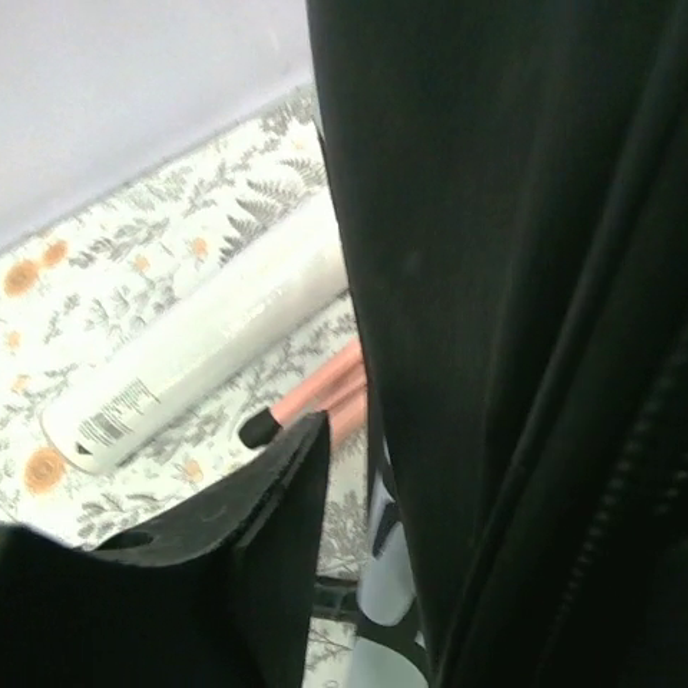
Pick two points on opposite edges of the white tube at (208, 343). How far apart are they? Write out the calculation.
Real size ≈ 6.2 cm
Edges: (178, 304), (232, 374)
Size in pixels = √((232 - 178)² + (374 - 304)²) = 88 px
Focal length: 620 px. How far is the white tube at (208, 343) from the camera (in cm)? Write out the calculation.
Depth = focal length × real size / size in pixels = 620 × 6.2 / 88 = 43.7 cm
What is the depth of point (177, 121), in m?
0.570
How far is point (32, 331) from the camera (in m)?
0.550
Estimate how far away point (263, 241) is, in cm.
43.6
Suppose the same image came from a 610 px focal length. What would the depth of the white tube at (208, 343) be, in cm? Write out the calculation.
Depth = focal length × real size / size in pixels = 610 × 6.2 / 88 = 43.0 cm
